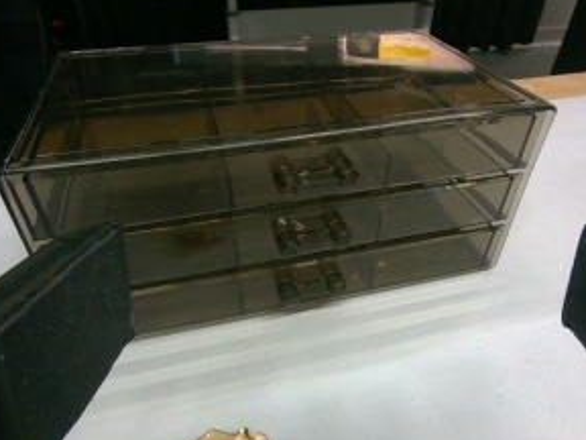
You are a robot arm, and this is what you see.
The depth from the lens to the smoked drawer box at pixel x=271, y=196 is 19.3cm.
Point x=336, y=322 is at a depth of 23.5cm.
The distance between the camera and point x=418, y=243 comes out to 23.5cm.
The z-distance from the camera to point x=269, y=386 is 20.7cm.
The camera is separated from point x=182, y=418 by 19.4cm.
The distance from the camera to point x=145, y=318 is 22.0cm.
